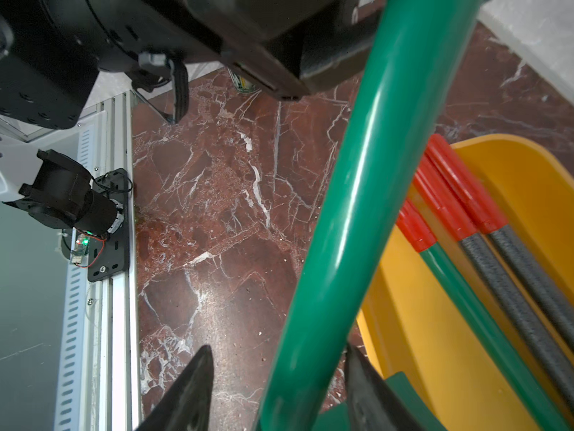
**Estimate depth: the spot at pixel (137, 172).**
46.4 cm

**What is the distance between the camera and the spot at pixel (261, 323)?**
32.8 cm

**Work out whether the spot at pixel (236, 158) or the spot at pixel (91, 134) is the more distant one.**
the spot at pixel (91, 134)

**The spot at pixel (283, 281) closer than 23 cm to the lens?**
no

